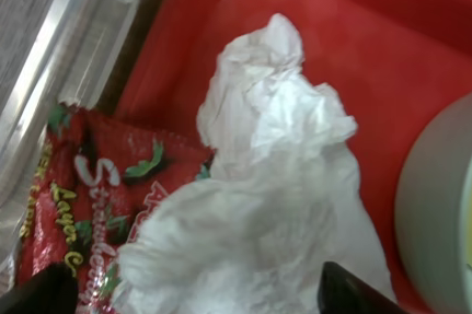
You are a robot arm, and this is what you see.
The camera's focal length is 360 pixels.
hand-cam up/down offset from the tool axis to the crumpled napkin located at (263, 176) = 2 centimetres up.
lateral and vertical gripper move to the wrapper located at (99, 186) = 3 centimetres left; 1 centimetre up.
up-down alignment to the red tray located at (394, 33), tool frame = 5 centimetres up.
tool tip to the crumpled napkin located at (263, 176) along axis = 2 centimetres.
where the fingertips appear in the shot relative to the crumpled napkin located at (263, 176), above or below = Below.
